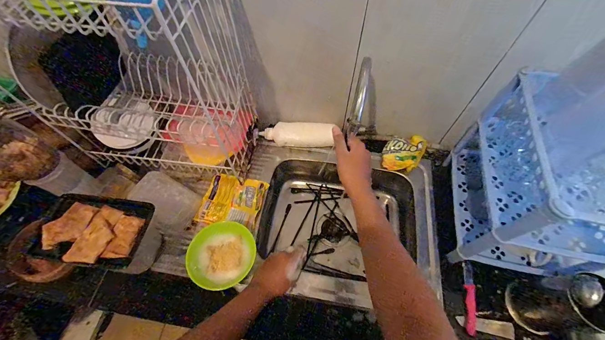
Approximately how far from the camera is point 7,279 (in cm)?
60.9

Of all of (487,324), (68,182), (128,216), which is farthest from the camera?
(68,182)

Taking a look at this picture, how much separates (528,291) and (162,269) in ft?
2.763

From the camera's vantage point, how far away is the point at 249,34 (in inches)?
24.67

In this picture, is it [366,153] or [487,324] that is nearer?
[366,153]

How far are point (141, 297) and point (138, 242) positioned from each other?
209 millimetres

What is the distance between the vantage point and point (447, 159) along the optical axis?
77.2 cm

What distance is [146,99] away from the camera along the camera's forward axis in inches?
27.37

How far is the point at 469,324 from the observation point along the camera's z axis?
0.585 metres

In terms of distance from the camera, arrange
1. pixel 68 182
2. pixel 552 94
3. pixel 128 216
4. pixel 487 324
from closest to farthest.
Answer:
1. pixel 552 94
2. pixel 128 216
3. pixel 487 324
4. pixel 68 182

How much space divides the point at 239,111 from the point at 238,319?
1.562 ft

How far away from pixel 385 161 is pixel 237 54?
494 millimetres

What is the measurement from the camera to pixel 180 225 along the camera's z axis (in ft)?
2.323

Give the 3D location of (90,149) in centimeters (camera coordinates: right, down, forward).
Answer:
(-57.9, -5.5, 72.0)

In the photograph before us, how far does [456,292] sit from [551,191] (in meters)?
0.356

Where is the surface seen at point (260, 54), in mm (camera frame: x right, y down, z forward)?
(-108, -298, 678)

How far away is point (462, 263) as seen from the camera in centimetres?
63.9

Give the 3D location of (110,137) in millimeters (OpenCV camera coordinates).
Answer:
(-485, -82, 667)

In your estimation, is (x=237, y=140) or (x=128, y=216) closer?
(x=128, y=216)

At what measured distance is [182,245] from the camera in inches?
27.10

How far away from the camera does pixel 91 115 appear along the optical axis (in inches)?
24.17

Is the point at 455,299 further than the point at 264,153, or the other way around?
the point at 264,153

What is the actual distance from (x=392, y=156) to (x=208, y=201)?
0.541 m
